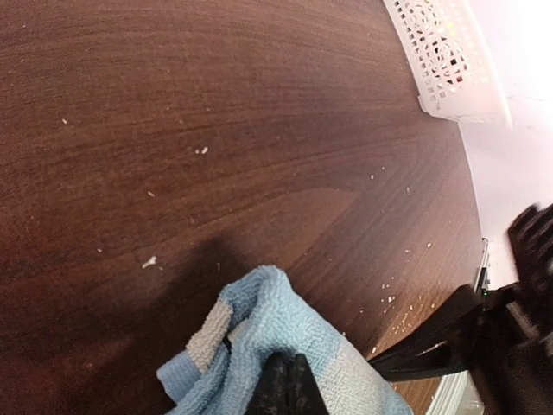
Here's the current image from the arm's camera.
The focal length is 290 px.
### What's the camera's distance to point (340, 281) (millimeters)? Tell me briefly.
161 millimeters from the camera.

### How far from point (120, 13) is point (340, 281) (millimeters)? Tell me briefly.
173 millimeters

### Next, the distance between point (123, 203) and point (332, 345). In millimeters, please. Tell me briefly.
Somewhere around 89 millimeters.

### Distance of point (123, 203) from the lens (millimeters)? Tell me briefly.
Its depth is about 86 millimeters.

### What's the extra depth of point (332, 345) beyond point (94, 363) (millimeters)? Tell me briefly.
Roughly 28 millimeters farther from the camera.

